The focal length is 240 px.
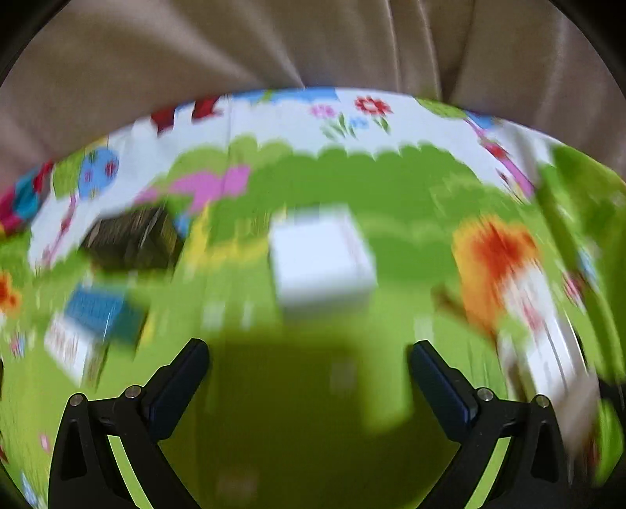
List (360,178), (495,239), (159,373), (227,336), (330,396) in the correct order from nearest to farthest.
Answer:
(159,373), (330,396), (227,336), (495,239), (360,178)

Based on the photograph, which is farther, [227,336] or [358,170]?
[358,170]

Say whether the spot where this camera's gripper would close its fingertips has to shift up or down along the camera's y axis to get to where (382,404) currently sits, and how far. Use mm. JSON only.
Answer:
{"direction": "down", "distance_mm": 29}

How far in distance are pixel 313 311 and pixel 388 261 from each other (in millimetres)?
63

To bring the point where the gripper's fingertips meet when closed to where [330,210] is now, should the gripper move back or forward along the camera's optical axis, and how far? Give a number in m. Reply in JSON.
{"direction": "forward", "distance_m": 0.047}

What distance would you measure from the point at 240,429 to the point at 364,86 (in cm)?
35.4

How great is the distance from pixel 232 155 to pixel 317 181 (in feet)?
0.336

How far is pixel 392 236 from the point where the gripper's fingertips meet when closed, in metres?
0.087

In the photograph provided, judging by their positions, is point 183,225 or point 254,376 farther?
point 183,225

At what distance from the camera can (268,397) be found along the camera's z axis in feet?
0.338

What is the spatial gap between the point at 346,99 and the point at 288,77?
7.6 cm

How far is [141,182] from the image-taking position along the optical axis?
23.5cm

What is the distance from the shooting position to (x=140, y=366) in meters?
0.110

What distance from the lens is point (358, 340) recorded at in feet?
0.389

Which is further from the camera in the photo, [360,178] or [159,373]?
[360,178]

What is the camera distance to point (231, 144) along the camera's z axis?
229mm

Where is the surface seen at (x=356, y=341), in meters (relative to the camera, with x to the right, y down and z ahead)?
(0.024, 0.036, 0.118)

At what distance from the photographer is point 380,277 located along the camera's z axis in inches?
5.53

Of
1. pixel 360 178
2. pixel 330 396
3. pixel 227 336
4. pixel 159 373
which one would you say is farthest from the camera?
pixel 360 178

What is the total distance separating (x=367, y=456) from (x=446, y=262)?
0.416ft

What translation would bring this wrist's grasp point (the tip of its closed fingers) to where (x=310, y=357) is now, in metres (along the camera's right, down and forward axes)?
(0.001, 0.009, -0.016)

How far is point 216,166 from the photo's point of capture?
22.3 cm

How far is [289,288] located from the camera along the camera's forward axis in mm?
94

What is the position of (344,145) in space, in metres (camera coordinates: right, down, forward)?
(0.036, -0.124, 0.218)

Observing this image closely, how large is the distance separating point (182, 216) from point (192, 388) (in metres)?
0.154

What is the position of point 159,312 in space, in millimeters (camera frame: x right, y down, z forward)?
(-96, 27, 132)

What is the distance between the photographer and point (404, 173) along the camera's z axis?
195 mm
